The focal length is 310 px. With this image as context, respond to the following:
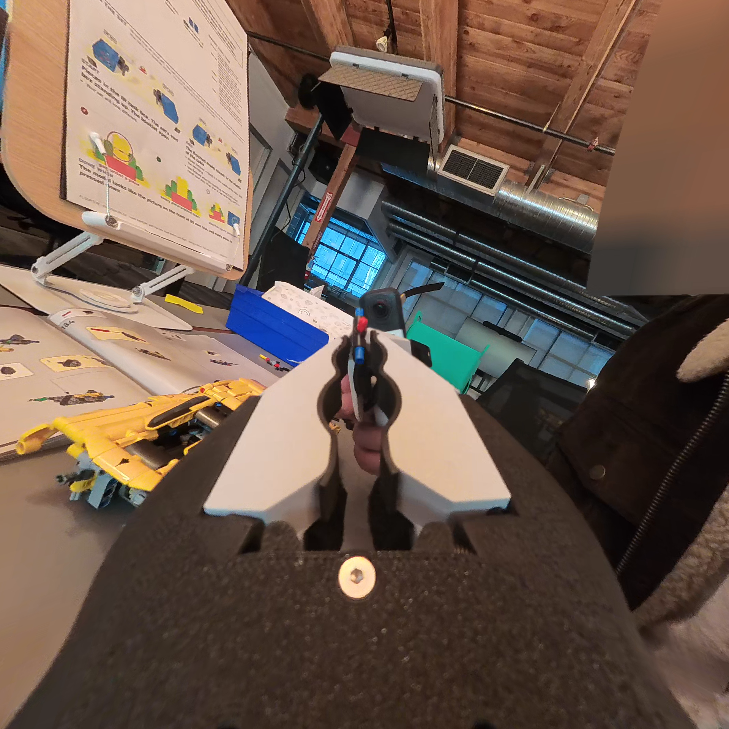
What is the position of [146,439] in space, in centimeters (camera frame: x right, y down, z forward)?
(-13.2, 4.6, 18.6)

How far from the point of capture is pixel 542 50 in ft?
8.279

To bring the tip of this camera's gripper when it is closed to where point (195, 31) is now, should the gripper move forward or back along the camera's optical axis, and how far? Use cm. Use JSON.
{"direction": "forward", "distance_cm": 30.7}

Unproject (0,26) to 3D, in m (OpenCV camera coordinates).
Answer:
(-0.312, -0.290, 0.262)

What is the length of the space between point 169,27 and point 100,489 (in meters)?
0.594

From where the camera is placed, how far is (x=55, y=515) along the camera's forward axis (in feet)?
0.560

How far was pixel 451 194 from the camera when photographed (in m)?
3.649

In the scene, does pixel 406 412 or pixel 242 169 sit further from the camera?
pixel 242 169

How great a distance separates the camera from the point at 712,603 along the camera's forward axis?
177 mm

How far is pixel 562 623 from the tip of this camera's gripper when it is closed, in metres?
0.123

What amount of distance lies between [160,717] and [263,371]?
53.3cm

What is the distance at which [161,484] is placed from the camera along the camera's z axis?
2.69 inches

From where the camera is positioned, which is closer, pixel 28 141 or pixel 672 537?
pixel 672 537

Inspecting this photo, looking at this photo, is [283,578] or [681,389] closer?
[283,578]

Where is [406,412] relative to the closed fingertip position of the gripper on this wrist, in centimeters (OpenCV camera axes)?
(1.2, 2.8, -6.4)

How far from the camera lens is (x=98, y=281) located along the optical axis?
243.8 centimetres

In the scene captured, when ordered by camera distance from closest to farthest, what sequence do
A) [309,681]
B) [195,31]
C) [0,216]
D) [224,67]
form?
1. [309,681]
2. [195,31]
3. [224,67]
4. [0,216]

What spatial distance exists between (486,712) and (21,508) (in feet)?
0.790

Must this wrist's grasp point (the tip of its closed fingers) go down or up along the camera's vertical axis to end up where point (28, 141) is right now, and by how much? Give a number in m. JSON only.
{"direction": "up", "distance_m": 0.201}

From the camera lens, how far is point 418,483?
6.8 cm

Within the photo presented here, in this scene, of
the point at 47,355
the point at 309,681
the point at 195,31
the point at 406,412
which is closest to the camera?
the point at 309,681

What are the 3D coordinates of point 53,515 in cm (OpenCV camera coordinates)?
(-17.3, 8.4, 17.0)

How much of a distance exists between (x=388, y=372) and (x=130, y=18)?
572 millimetres

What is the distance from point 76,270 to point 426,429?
3.197 metres

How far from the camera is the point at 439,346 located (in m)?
1.529

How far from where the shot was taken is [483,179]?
128.15 inches

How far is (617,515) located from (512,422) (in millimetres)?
1143
